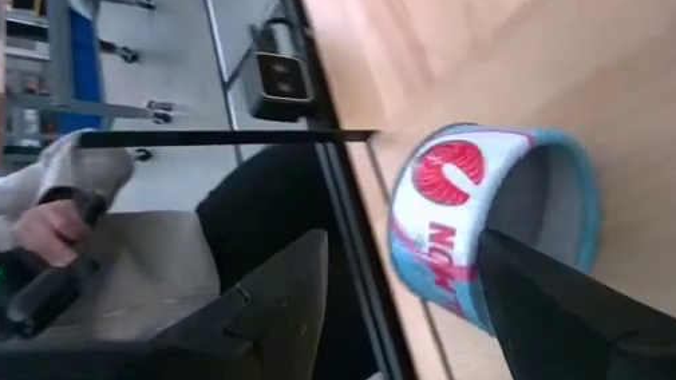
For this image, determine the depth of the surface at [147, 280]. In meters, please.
0.684 m
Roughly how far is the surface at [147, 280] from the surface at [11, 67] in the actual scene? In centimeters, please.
298.3 cm
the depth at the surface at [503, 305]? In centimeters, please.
8.9 cm
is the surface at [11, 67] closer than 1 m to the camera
no
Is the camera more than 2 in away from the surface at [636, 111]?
yes
